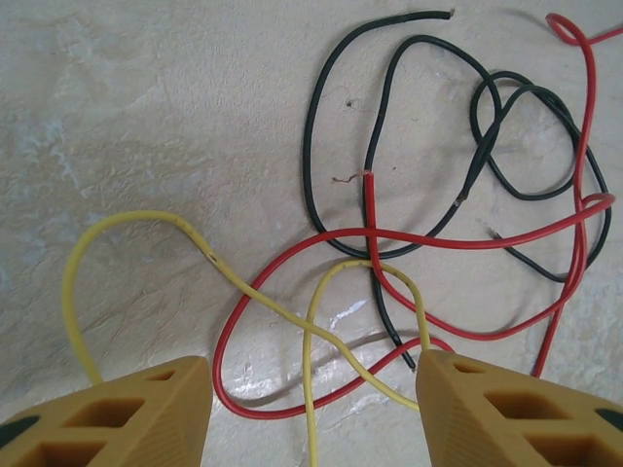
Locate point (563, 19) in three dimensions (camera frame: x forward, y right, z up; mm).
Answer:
(207, 141, 116)

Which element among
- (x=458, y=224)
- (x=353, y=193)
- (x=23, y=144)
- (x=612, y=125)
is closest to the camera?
(x=23, y=144)

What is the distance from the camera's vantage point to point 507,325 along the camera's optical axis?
0.669 ft

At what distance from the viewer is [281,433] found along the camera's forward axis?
15.4cm

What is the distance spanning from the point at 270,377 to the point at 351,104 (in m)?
0.120

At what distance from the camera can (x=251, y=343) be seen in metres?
0.149

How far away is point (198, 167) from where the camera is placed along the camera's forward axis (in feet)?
0.463

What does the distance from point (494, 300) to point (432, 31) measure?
140 mm

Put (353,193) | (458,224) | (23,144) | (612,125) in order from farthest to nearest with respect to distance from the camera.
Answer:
(612,125) → (458,224) → (353,193) → (23,144)

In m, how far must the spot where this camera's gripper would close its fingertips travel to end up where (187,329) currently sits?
0.065

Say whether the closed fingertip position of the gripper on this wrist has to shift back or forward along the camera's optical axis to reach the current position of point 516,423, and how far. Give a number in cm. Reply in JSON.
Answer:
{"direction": "back", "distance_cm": 3.4}

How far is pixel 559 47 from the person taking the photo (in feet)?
0.721

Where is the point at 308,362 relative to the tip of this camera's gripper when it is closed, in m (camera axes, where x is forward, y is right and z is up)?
(0.058, -0.001, -0.019)

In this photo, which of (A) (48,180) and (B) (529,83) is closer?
(A) (48,180)

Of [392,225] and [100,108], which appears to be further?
[392,225]

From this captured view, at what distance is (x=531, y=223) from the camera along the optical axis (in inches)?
8.28

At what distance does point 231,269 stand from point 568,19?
0.245 meters

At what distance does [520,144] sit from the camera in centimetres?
20.7

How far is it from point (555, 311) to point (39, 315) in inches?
9.84

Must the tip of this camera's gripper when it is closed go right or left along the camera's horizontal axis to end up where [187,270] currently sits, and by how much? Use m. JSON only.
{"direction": "left", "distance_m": 0.045}

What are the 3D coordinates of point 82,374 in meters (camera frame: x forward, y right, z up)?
(0.127, -0.076, -0.048)

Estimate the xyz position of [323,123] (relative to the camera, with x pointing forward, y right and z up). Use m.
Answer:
(0.161, 0.007, 0.046)

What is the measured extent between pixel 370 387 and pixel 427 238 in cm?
7.2

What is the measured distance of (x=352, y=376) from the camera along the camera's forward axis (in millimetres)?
167

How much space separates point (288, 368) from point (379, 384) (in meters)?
0.037

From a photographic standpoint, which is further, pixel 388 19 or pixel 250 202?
pixel 388 19

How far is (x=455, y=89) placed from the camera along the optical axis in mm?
189
